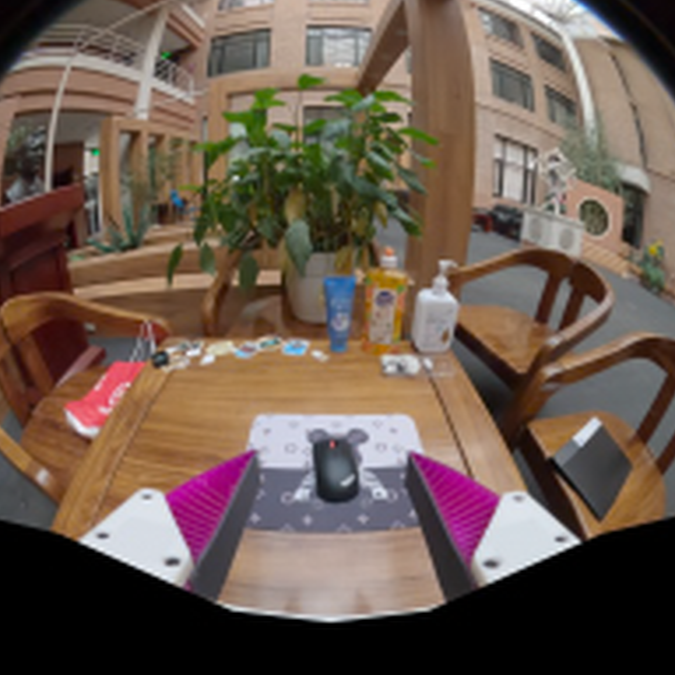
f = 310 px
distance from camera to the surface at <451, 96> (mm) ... 1192
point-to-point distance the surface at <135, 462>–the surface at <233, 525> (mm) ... 385
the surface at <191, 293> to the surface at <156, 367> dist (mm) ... 1172
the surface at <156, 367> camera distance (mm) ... 574
